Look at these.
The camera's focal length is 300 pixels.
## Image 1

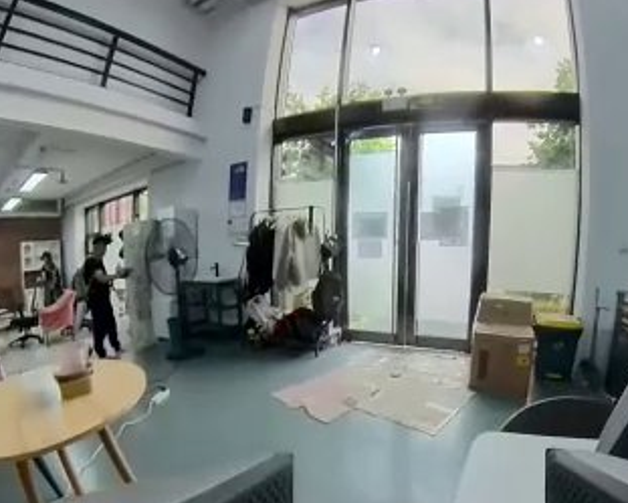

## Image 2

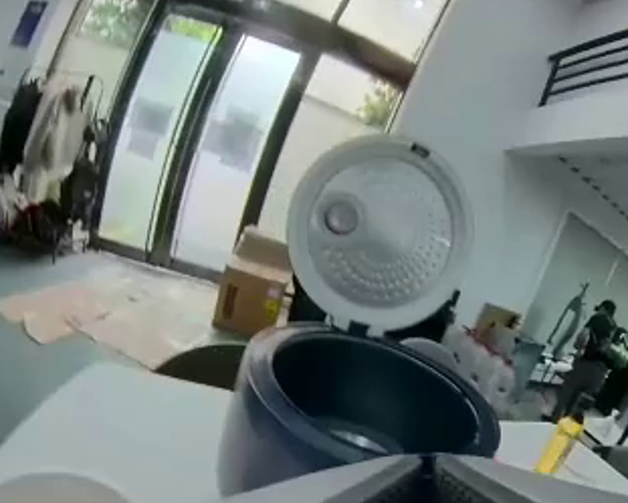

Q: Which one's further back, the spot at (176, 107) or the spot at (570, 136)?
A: The spot at (176, 107).
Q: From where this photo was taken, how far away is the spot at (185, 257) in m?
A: About 3.77 metres.
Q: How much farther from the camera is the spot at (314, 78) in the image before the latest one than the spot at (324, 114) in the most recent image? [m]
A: 1.01 metres.
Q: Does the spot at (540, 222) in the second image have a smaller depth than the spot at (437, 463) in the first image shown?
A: No.
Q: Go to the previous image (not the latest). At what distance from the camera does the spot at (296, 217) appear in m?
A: About 3.88 metres.
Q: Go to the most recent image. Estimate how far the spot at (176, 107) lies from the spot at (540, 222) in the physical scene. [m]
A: About 4.77 metres.
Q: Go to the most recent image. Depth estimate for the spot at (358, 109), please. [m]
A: About 3.59 metres.
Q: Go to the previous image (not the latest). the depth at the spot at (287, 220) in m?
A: About 3.84 metres.
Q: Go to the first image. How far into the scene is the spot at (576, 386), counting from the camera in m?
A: About 1.93 metres.
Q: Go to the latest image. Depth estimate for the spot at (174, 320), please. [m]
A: About 2.59 metres.
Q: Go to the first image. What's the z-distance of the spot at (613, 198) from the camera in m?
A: About 2.20 metres.
